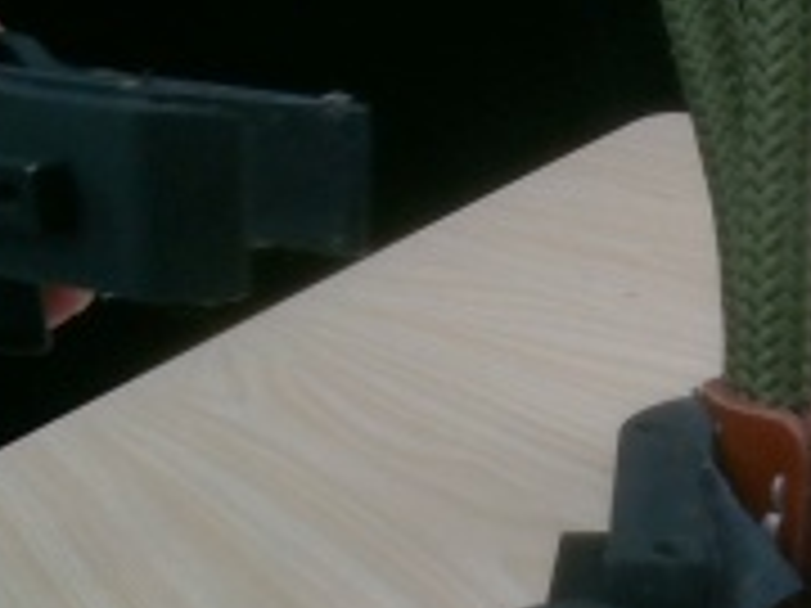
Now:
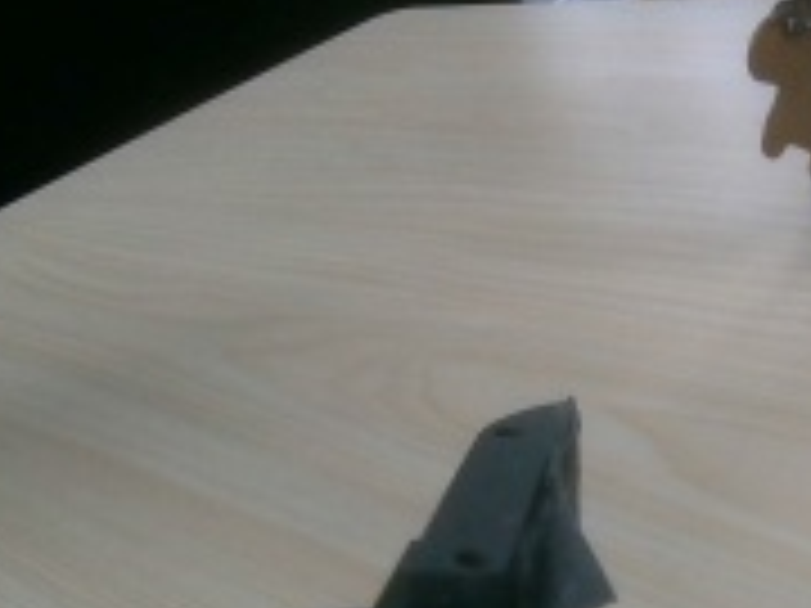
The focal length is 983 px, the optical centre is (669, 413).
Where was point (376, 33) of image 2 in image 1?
[645, 143]
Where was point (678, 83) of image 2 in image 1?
out of view
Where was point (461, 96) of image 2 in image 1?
hidden
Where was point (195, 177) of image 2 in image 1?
[466, 302]
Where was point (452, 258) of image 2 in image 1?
hidden
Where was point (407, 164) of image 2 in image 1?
[689, 331]
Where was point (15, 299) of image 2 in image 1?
[292, 428]
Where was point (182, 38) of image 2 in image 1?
[437, 97]
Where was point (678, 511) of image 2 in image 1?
out of view
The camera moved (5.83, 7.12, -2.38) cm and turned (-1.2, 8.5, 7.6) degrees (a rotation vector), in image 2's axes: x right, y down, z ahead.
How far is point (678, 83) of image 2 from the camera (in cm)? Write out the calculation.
In image 1: out of view, so can't triangulate
Depth by eye: about 44.9 cm
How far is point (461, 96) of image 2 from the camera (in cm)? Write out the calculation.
In image 1: hidden, so can't triangulate
Depth by eye: about 49.6 cm
